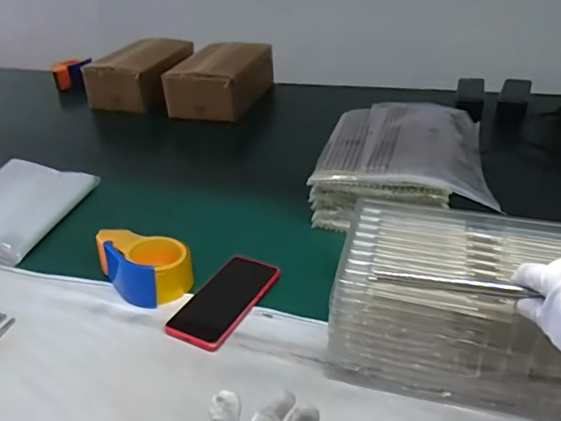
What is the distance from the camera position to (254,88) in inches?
45.62

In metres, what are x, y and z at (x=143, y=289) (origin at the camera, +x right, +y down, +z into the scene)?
(-0.172, 0.100, 0.655)

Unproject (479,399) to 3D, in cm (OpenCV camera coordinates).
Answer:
(19.0, 18.1, 52.1)

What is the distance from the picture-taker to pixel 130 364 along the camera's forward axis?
57.5 cm

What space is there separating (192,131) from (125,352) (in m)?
0.67

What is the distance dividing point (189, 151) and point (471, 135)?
599 millimetres

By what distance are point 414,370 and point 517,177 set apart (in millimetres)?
477

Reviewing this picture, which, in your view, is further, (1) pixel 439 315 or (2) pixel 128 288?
(2) pixel 128 288

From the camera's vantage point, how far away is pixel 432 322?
1.631 ft

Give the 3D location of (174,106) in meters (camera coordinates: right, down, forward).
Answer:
(-0.232, -0.226, 1.140)

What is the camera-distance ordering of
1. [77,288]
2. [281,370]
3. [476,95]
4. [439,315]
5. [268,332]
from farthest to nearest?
[476,95]
[77,288]
[268,332]
[281,370]
[439,315]

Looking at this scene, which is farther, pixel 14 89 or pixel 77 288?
pixel 14 89

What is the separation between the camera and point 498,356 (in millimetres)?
493

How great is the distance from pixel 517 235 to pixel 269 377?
30.3 cm

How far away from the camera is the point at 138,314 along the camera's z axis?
2.141 ft

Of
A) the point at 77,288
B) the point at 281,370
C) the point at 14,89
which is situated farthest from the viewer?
the point at 14,89

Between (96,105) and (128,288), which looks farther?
(96,105)

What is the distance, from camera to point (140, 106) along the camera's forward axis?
1195 mm

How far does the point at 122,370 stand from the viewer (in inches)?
22.33

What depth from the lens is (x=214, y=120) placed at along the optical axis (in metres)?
1.13

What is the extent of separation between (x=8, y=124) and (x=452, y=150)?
3.697 feet

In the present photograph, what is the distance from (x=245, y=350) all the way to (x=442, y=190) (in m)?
0.33

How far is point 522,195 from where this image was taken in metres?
0.84
